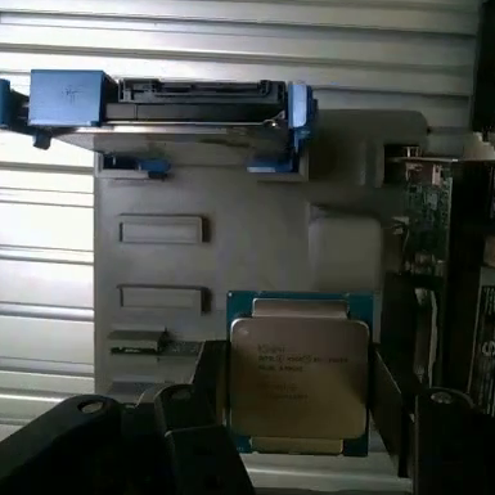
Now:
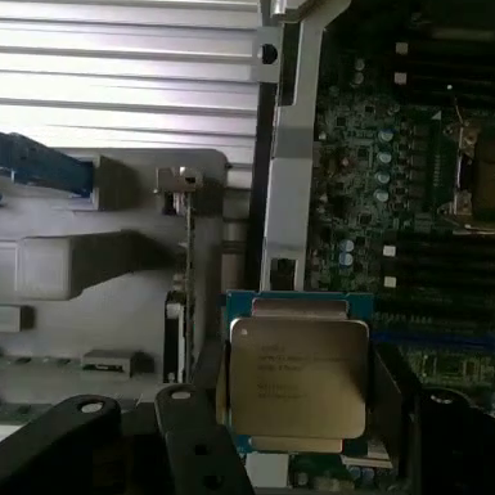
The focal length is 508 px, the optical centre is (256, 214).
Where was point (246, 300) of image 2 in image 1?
on the gripper
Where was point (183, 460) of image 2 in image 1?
on the gripper
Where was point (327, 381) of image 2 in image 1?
moved
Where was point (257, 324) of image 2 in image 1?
moved
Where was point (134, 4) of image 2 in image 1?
out of view
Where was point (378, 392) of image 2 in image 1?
on the gripper
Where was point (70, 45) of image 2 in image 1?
out of view
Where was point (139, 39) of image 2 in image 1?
out of view
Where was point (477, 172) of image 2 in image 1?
out of view
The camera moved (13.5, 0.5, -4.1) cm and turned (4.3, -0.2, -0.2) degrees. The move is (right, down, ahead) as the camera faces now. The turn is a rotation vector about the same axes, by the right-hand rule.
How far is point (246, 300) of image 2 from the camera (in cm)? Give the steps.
In image 1: it moves with the camera, so can't triangulate
Estimated depth ≈ 15.2 cm
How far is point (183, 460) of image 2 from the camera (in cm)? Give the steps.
In image 1: it moves with the camera, so can't triangulate
Estimated depth ≈ 7.9 cm
